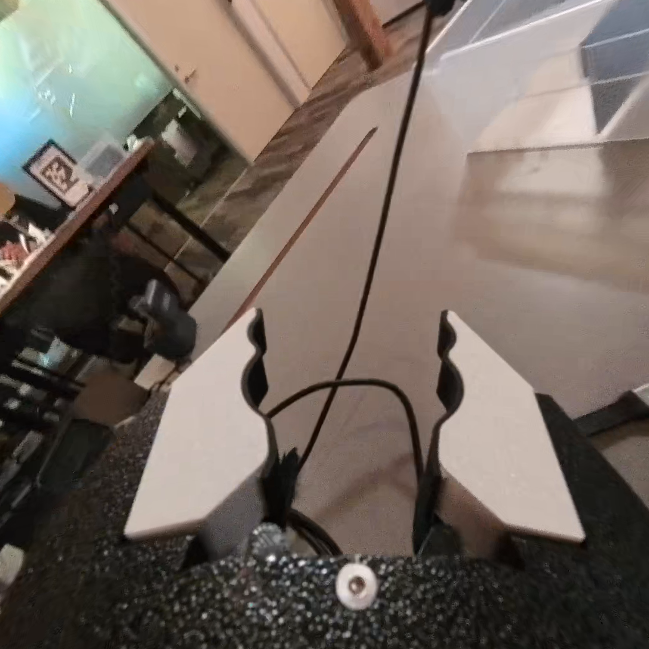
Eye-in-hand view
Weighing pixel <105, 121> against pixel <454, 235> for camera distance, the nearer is pixel <454, 235>.
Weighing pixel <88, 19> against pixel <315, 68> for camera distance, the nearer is pixel <88, 19>.
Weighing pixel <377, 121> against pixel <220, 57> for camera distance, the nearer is pixel <377, 121>.
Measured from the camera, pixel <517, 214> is 0.28m away.
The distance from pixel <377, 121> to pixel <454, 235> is 0.37m.
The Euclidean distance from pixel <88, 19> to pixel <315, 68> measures 2.23m.
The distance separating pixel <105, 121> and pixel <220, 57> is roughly 1.32m.
